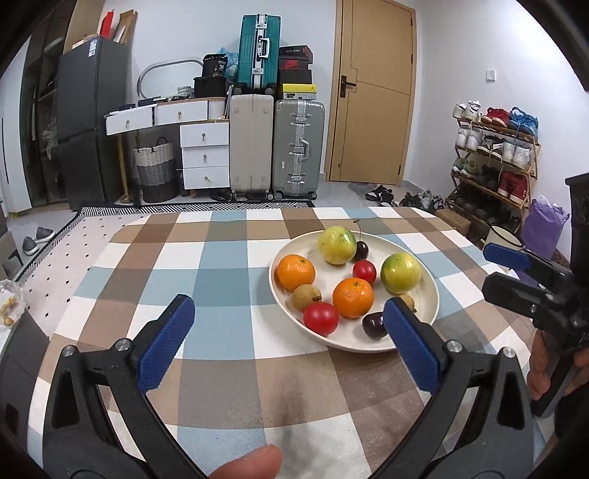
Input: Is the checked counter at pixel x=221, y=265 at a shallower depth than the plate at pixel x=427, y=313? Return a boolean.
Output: false
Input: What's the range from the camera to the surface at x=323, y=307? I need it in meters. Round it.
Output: Maybe 0.24m.
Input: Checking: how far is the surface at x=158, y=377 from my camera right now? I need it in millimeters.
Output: I'd say 62mm.
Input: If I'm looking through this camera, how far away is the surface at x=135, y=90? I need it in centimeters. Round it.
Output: The camera is 163cm from the surface at x=135, y=90.
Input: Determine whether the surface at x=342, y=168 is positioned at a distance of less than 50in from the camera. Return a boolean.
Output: false
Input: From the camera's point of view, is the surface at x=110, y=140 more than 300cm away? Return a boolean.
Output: false
